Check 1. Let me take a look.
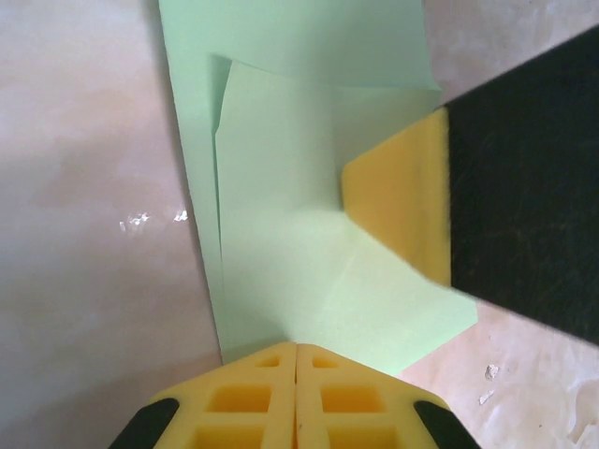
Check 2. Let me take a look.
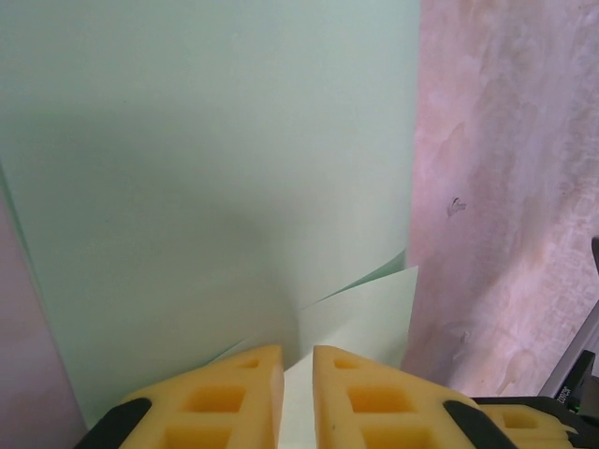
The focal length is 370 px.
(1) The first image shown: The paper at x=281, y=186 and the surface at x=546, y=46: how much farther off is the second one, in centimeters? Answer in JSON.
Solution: {"result_cm": 8}
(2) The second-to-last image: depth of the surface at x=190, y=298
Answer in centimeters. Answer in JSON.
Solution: {"result_cm": 8}
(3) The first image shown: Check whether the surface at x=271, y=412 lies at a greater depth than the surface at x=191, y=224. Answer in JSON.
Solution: {"result": false}
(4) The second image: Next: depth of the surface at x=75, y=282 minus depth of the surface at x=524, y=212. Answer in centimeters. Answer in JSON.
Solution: {"result_cm": -13}
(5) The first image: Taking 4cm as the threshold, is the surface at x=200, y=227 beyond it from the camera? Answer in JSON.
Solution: {"result": true}
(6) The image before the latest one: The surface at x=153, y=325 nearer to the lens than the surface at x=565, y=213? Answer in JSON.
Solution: {"result": false}
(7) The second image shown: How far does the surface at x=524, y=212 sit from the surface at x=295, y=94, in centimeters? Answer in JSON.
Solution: {"result_cm": 17}
